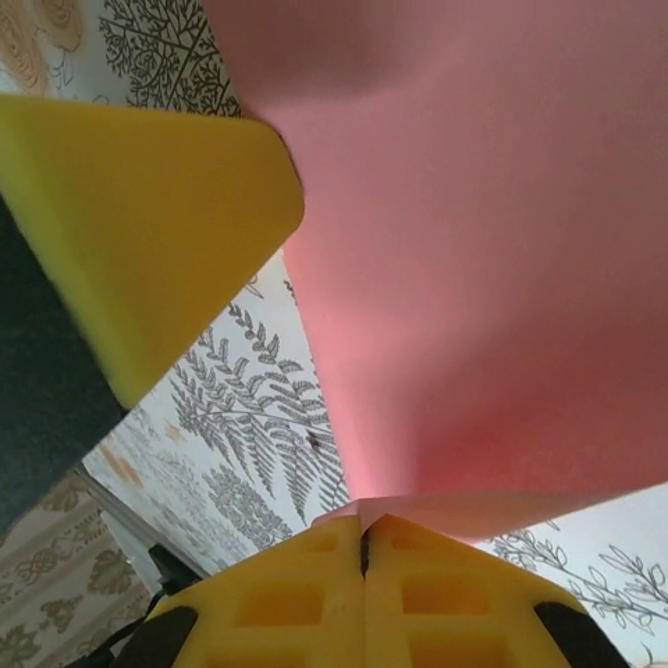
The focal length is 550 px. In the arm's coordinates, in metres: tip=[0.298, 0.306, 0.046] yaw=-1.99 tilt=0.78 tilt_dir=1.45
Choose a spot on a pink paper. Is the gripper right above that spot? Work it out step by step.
Pink paper: at (543, 265)
Where the gripper would land: (469, 436)
Error right in the picture ≈ 0.006 m
Error up in the picture ≈ 0.042 m
Picture right, in the arm's axes = (cos(yaw), sin(yaw)) = (cos(-1.99), sin(-1.99)) = (-0.407, -0.913)
Picture up, in the arm's axes = (-sin(yaw), cos(yaw)) = (0.913, -0.407)
Move = error right * picture right + error up * picture up = 0.006 * (-0.407, -0.913) + 0.042 * (0.913, -0.407) = (0.036, -0.023) m
Target = tip + move = (0.298, 0.306) + (0.036, -0.023) = (0.334, 0.283) m
Distance to move = sqrt(0.036^2 + (-0.023)^2) = 0.043 m
Lined up (within 0.02 m)? 0.043 >= 0.02, so no
